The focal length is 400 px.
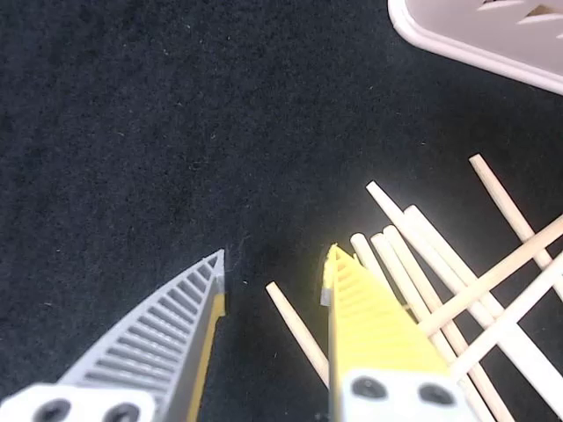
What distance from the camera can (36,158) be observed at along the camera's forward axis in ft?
0.49

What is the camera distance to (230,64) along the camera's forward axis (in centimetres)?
15.9

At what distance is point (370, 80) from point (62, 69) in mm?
121

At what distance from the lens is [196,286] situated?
0.365ft

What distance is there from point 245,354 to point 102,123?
10.2 centimetres

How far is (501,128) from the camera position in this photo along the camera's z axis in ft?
0.54

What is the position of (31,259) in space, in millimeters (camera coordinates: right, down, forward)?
(-86, 20, 145)

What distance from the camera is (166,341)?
0.296 feet

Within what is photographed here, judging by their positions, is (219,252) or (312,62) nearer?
(219,252)

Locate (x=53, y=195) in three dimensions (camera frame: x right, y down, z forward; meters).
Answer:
(-0.080, -0.004, 0.148)

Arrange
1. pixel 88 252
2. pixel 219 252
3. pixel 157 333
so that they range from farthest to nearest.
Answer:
pixel 88 252
pixel 219 252
pixel 157 333

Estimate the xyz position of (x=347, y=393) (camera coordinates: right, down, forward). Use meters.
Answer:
(0.014, 0.035, 0.075)

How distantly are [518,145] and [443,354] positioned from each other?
8.9cm

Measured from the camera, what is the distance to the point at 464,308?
0.480ft

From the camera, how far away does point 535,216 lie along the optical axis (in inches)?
6.31

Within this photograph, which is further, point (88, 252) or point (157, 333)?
point (88, 252)

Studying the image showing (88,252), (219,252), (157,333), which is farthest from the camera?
(88,252)

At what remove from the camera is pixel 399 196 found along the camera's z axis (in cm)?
15.7

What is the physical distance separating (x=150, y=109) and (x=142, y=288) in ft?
0.22

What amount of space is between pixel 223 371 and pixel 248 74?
113 millimetres

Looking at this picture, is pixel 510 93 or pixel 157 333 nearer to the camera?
pixel 157 333

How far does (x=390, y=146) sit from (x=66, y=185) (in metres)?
0.12

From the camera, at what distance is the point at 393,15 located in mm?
164
